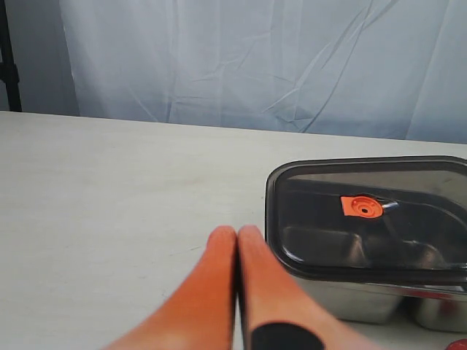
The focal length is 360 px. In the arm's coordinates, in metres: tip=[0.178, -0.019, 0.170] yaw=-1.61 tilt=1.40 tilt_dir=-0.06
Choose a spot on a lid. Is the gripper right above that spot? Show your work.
Lid: pixel (370, 220)
Where the gripper would land: below the picture
Offset right in the picture ≈ 0.143 m
Offset up in the picture ≈ 0.177 m
Picture right, in the arm's axes = (cos(yaw), sin(yaw)) = (cos(-1.61), sin(-1.61)) = (-0.039, -0.999)
Picture up, in the arm's axes = (-sin(yaw), cos(yaw)) = (0.999, -0.039)
Move = offset right * picture right + offset up * picture up = 0.143 * (-0.039, -0.999) + 0.177 * (0.999, -0.039) = (0.171, -0.150) m
Goal = tip + move = (0.178, -0.019) + (0.171, -0.150) = (0.349, -0.169) m
Distance to move = sqrt(0.171^2 + (-0.150)^2) = 0.227 m
Lined up (within 0.02 m)? 0.227 >= 0.02, so no
